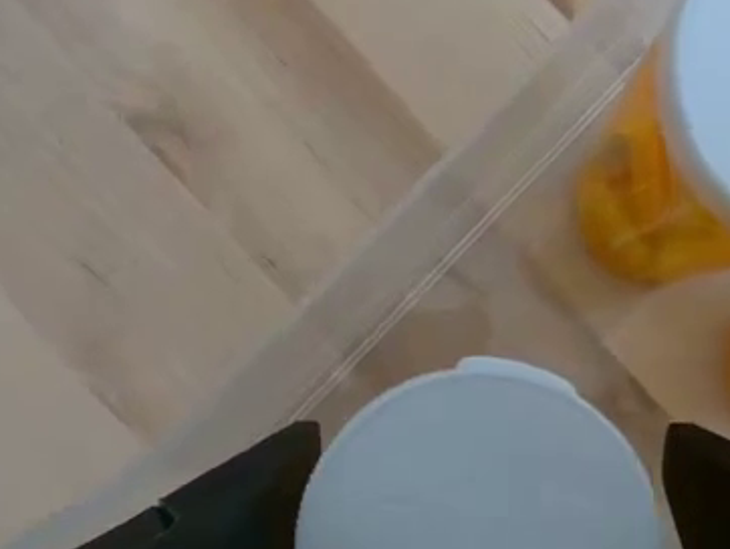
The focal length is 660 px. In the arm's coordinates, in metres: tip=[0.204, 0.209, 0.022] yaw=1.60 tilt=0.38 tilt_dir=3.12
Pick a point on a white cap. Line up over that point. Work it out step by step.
White cap: pixel (474, 523)
Where the gripper would land: (498, 446)
Offset right in the picture ~ -0.006 m
Offset up in the picture ~ -0.005 m
Picture right, in the arm's axes = (cos(yaw), sin(yaw)) = (cos(1.60), sin(1.60)) = (-0.029, 1.000)
Picture up, in the arm's axes = (-sin(yaw), cos(yaw)) = (-1.000, -0.029)
Move = offset right * picture right + offset up * picture up = -0.006 * (-0.029, 1.000) + (-0.005) * (-1.000, -0.029) = (0.005, -0.006) m
Goal = tip + move = (0.204, 0.209) + (0.005, -0.006) = (0.209, 0.203) m
Length of the move = sqrt(0.005**2 + (-0.006)**2) = 0.008 m
Lined up before moving (within 0.02 m)? 0.008 < 0.02, so yes
